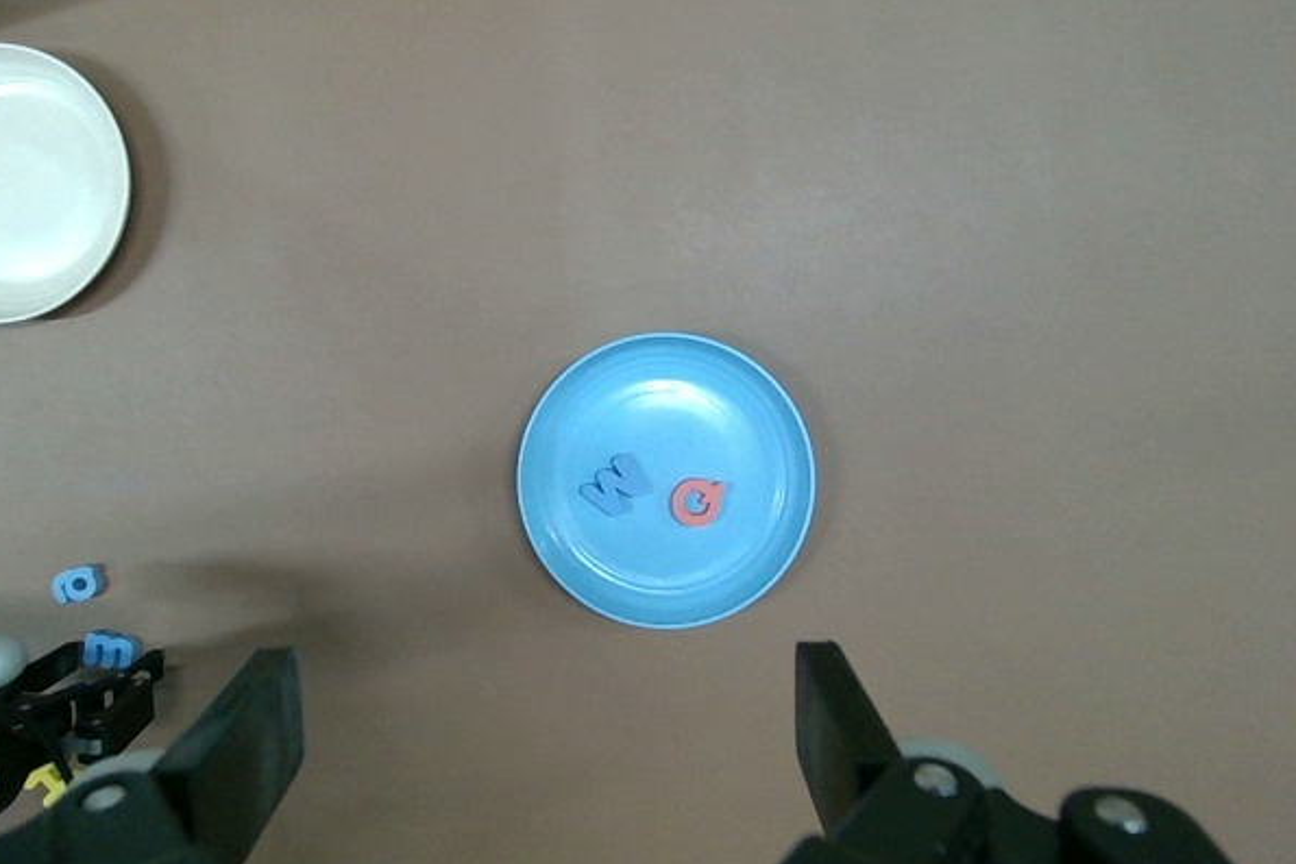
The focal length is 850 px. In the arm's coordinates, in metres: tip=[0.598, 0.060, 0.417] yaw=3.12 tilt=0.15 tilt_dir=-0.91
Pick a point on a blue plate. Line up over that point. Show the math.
Blue plate: pixel (667, 455)
Going straight down, the gripper lands at: (641, 434)
Gap right in the image ≈ 0.018 m
Gap up in the image ≈ -0.015 m
Image right, in the arm's axes = (cos(yaw), sin(yaw)) = (cos(3.12), sin(3.12)) = (-1.000, 0.022)
Image up, in the arm's axes = (-sin(yaw), cos(yaw)) = (-0.022, -1.000)
Move = gap right × image right + gap up × image up = 0.018 × (-1.000, 0.022) + (-0.015) × (-0.022, -1.000) = (-0.018, 0.015) m
New position = tip + move = (0.598, 0.060) + (-0.018, 0.015) = (0.580, 0.075) m
Length of the move = √((-0.018)² + 0.015²) = 0.023 m
Lined up to begin with (within 0.02 m)? 0.023 ≥ 0.02, so no
